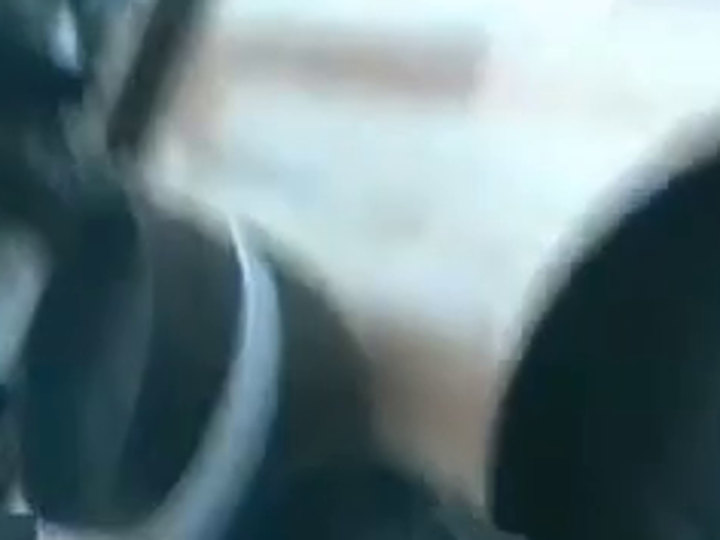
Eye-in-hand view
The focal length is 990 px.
In terms of distance to the camera, which is greater: the point at <443, 395> or the point at <154, 147>? the point at <154, 147>
What's the distance from my viewpoint to the point at <288, 312>? No need to be exact. approx. 380 mm
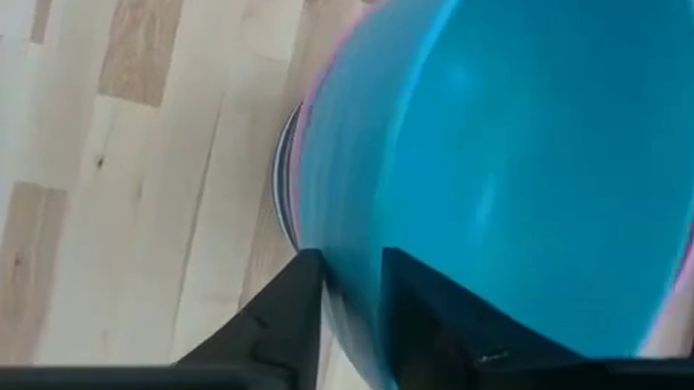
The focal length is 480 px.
In terms of distance to the camera, which is greater: the point at <612, 3> or the point at <522, 81>? the point at <522, 81>
What's the distance from my viewpoint to the point at <95, 241>? No need to be exact. approx. 334 mm
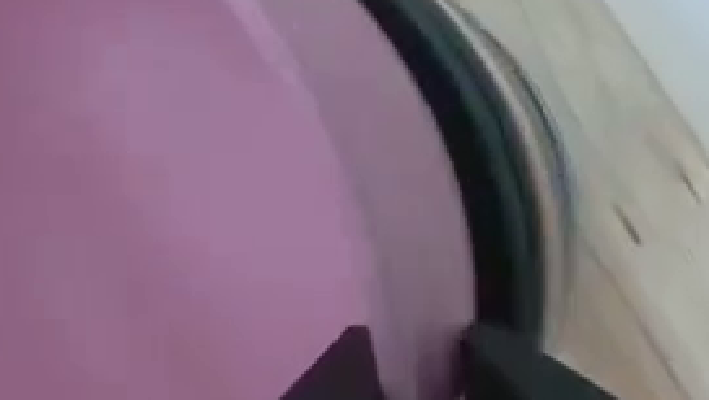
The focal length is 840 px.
In terms of distance to the camera, which is greater: the point at <74, 232> or the point at <629, 19>? the point at <629, 19>
What's the distance from my viewpoint to the point at <107, 253>? No need to be exact. approx. 179 mm
